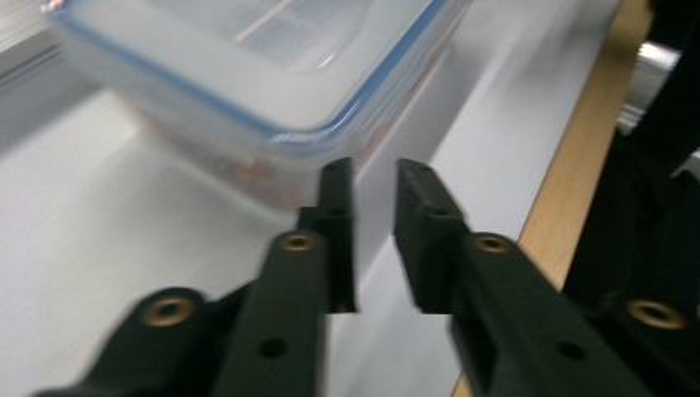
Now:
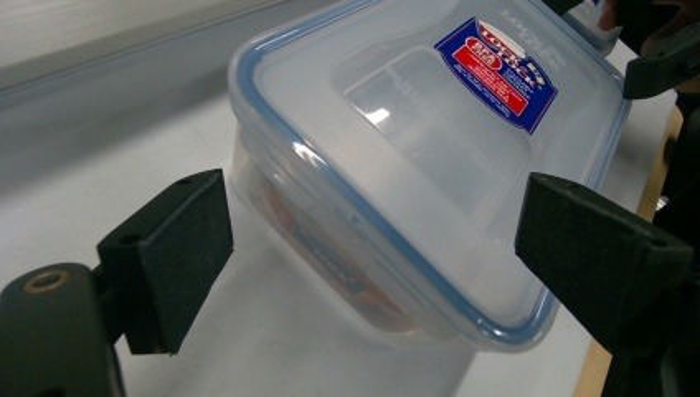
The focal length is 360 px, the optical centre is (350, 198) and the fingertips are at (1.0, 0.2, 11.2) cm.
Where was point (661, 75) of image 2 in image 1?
out of view
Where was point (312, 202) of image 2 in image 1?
[144, 98]
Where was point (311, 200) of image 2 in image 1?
[143, 98]
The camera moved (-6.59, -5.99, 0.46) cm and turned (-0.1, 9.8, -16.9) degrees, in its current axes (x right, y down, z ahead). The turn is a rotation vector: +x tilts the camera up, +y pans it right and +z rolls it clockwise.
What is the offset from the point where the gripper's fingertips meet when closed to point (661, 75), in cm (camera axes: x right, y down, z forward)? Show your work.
Same point in image 1: out of view, so can't triangulate
Depth ≈ 16.6 cm
Right of the camera ≈ 14.5 cm
Down from the camera ≈ -5.8 cm
From the fingertips = (right, down, depth) - fingertips = (14.5, -5.8, 16.6) - (1.0, 0.2, 11.2) = (13.5, -6.0, 5.4) cm
Would closing now pinch that exact spot? no
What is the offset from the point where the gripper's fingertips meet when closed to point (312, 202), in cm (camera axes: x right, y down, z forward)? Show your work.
Same point in image 1: (144, 98)
Lens distortion: small
With the camera's turn undone = (144, 98) rotated by (0.1, -9.8, 16.9) degrees = (98, 14)
Disparity in x = 98 - 312 = -214 px
Pixels from centre = 98 - 350 = -252 px
Depth = (focal length * move right - pixels from centre * move ahead) / disparity = (360 * (-6.59) - (-252) * 0.46) / (-214) = (-2372.4 - (-115.92)) / (-214) = -2256.48 / (-214) = 10.5 cm
Right of the camera = (x - centre x) * depth / focal length = (312 - 350) * 10.5 / 360 = -1.1 cm
Down from the camera = (y - centre y) * depth / focal length = (202 - 198) * 10.5 / 360 = 0.1 cm
From the fingertips = (right, down, depth) - fingertips = (-1.1, 0.1, 10.5) - (1.0, 0.2, 11.2) = (-2.1, -0.1, -0.7) cm
Would closing now pinch that exact spot? maybe
